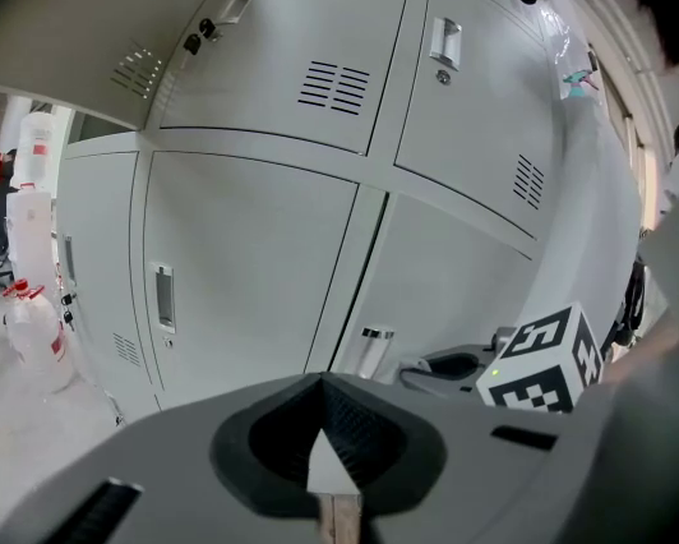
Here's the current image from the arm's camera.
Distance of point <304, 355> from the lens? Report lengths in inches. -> Point <304, 355> is at a depth of 9.4 inches.
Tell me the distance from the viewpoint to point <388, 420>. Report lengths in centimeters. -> The depth of point <388, 420> is 6.0 centimeters.
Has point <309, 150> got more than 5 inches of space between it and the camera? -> yes
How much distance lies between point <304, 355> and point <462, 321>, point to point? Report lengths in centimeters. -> The vector from point <304, 355> to point <462, 321> has a length of 21.9 centimeters.
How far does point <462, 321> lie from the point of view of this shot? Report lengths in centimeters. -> From where the picture was taken, point <462, 321> is about 23.5 centimeters away.
